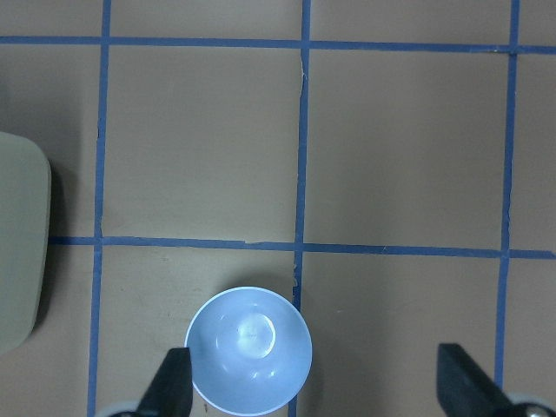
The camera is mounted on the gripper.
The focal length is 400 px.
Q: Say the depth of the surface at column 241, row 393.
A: It's about 45 cm away.
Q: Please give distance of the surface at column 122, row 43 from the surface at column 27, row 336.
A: Looks like 36 cm.
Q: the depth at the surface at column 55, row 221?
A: Roughly 48 cm.
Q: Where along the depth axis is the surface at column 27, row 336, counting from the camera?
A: 47 cm.
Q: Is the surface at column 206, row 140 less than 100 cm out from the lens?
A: Yes.
